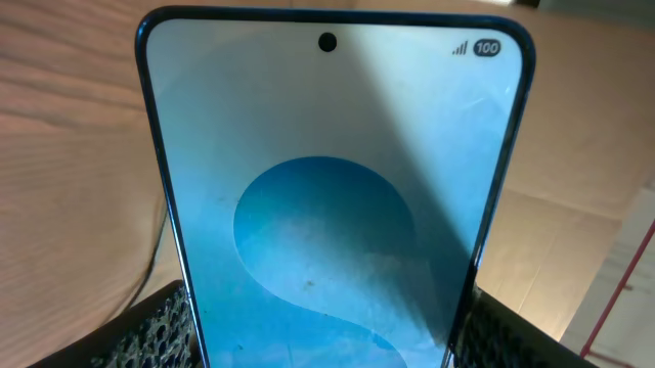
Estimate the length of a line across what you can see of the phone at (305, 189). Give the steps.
Physical size ≈ 7.8 cm
Endpoints: (164, 185), (498, 195)
Apparent size = sqrt((498 - 164)^2 + (195 - 185)^2) = 334 px
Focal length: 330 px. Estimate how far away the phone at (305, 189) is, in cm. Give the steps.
Depth = focal length * physical size / apparent size = 330 * 7.8 / 334 = 7.7 cm
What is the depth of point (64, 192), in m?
0.234
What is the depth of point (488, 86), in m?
0.067
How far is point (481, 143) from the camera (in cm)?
7.2
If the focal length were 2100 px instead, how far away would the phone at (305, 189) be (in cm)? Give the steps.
Depth = focal length * physical size / apparent size = 2100 * 7.8 / 334 = 49.0 cm
